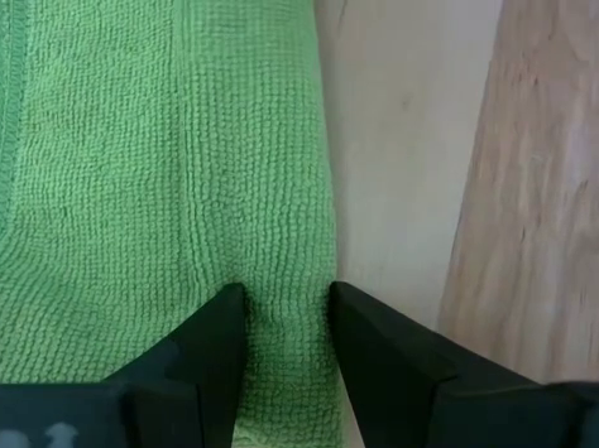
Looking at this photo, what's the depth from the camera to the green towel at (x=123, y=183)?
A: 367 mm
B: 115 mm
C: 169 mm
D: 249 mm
B
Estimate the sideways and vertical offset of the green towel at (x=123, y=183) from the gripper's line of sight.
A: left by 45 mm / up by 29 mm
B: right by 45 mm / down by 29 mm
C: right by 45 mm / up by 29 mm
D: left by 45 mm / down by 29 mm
A
